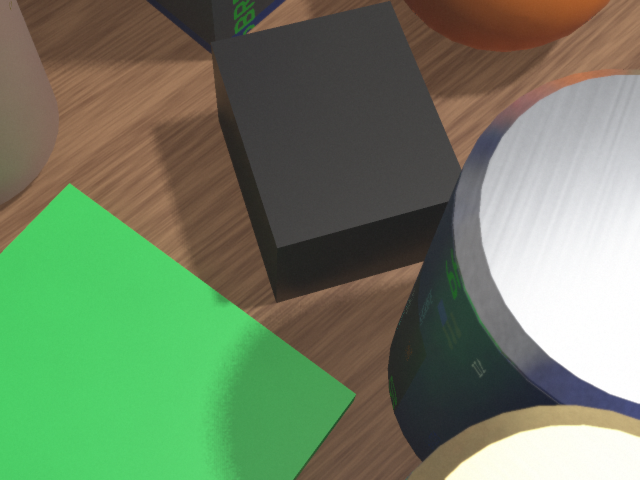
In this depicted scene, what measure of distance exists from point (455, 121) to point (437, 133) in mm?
54

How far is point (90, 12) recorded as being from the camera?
1.013ft

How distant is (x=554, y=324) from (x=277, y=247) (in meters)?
0.093

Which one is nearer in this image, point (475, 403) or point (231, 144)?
point (475, 403)

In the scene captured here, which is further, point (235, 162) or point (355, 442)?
point (235, 162)

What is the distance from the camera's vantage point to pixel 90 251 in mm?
266

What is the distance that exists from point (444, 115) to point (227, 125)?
7.5cm

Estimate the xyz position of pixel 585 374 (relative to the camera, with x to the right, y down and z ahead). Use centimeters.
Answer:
(4.5, 2.3, 15.2)

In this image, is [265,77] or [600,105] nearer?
[600,105]

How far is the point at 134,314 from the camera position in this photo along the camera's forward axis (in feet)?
0.848

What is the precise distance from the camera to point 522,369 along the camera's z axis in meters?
0.156

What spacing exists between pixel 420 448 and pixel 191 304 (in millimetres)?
76

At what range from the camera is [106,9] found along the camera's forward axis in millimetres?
310

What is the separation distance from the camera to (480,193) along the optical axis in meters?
0.165

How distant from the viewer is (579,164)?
0.552 feet

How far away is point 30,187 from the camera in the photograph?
0.925 feet

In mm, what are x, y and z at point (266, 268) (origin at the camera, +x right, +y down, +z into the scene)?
(-16, 9, 272)

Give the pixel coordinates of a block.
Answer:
(333, 147)
